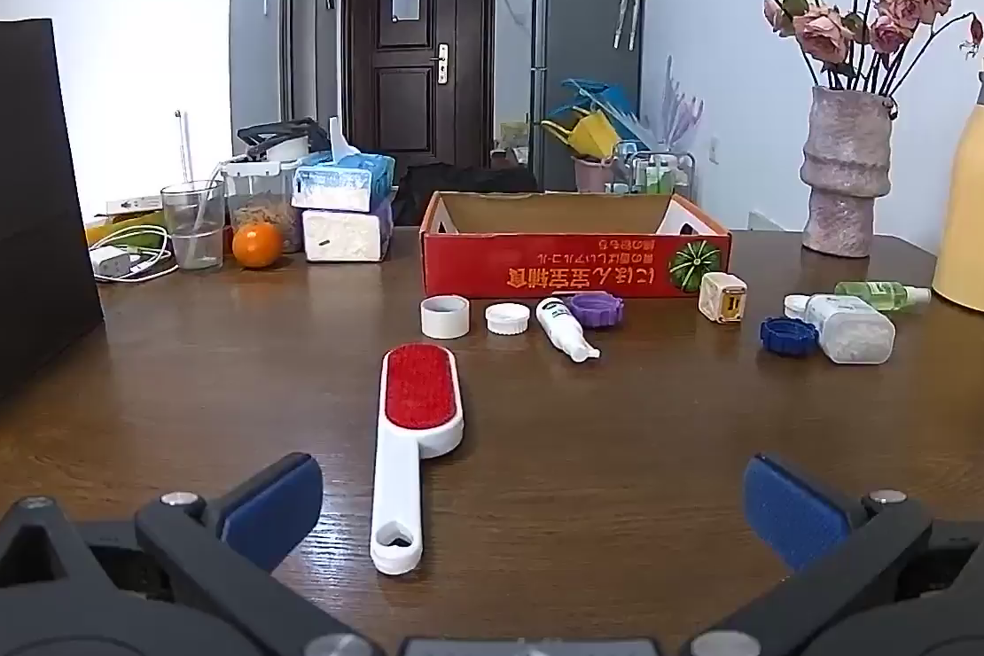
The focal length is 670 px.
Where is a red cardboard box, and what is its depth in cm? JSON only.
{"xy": [555, 242], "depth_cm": 66.9}
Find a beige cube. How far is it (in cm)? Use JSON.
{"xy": [722, 293], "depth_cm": 62.6}
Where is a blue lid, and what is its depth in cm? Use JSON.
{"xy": [786, 338], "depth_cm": 56.0}
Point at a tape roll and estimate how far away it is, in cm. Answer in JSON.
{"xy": [441, 314], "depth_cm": 58.5}
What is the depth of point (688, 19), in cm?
244.3
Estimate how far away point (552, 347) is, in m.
0.579
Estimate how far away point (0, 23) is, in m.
0.410
